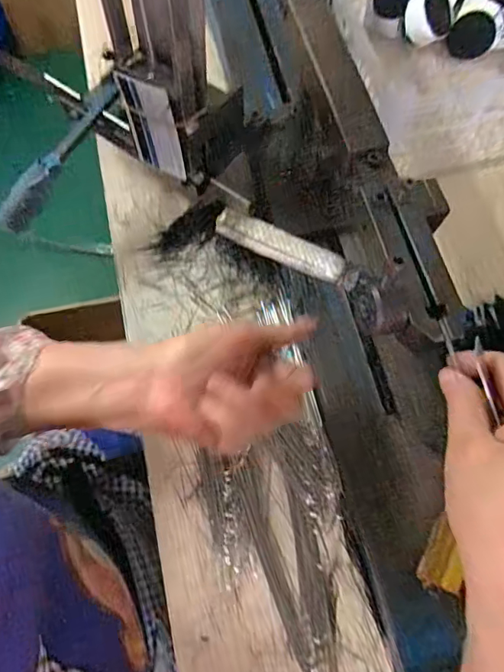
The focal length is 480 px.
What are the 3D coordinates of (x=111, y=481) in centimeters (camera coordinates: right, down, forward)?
(-13.9, 14.4, 44.6)

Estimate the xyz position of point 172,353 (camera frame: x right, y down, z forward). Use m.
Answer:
(-0.055, 0.014, 0.315)

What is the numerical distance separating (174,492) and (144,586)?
8.0cm

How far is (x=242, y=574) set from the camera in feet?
1.246

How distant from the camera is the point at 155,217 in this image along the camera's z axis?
0.511m

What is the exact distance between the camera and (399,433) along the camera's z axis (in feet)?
1.262

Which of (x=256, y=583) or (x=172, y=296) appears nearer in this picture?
(x=256, y=583)

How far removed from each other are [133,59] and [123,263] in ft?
0.609

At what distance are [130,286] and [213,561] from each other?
10.59 inches

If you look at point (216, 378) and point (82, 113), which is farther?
point (82, 113)

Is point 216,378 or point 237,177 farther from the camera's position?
point 237,177

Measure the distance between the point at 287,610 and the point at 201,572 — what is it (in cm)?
7.3

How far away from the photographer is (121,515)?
1.360 feet

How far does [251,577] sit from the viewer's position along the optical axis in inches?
14.95

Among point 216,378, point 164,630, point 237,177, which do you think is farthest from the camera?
point 237,177

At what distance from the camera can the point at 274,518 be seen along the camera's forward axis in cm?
39.5

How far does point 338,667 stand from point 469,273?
0.373 meters

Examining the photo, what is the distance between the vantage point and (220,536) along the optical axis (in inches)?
15.24

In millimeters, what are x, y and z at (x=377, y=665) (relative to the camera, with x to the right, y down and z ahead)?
(92, 252, 359)

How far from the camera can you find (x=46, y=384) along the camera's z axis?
0.316 meters

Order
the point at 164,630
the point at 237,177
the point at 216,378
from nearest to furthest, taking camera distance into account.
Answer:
the point at 216,378 < the point at 164,630 < the point at 237,177

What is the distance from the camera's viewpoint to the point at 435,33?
587 mm

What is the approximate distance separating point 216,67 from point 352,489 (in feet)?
1.614
